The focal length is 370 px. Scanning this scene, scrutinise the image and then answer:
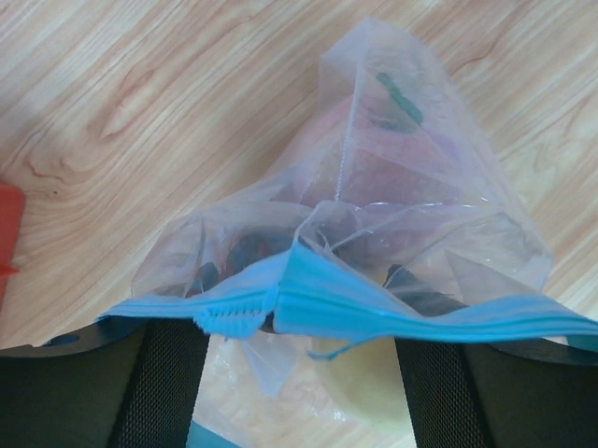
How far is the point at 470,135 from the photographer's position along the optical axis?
213 mm

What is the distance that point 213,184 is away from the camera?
20.9cm

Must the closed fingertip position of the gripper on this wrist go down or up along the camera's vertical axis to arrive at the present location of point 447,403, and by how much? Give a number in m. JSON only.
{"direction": "down", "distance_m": 0.024}

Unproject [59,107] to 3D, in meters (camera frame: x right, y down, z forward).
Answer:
(-0.137, -0.066, 0.201)

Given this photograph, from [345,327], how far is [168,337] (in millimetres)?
54

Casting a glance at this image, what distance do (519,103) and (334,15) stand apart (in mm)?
119

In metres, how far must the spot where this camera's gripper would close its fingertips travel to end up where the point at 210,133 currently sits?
0.107

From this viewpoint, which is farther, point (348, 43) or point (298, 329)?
point (348, 43)

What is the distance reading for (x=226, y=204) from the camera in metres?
0.204

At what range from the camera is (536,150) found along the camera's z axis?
0.216 meters

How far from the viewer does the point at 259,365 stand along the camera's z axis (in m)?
0.221

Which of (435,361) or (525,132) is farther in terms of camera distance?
(525,132)

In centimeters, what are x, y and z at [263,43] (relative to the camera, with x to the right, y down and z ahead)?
(-2.3, -10.2, 20.2)

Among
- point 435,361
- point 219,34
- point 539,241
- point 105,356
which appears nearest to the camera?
point 105,356

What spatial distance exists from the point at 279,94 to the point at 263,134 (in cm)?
2.4

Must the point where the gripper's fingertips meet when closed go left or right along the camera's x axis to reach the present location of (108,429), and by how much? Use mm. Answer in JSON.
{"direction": "left", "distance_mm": 37}

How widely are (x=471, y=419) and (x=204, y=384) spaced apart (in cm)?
18.2

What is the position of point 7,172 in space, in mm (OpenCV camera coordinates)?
(-167, -31, 203)

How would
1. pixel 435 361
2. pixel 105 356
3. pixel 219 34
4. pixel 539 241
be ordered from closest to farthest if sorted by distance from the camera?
pixel 105 356, pixel 435 361, pixel 219 34, pixel 539 241

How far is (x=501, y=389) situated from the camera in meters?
0.065

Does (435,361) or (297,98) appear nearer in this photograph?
(435,361)

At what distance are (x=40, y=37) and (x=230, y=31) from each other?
0.337ft

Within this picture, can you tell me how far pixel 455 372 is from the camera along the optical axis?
85mm

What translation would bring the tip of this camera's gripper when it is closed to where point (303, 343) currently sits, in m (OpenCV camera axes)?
(0.000, 0.050, 0.072)

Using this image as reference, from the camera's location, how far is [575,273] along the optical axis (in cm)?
22.5

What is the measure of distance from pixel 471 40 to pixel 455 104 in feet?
0.121

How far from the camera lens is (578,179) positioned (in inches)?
8.63
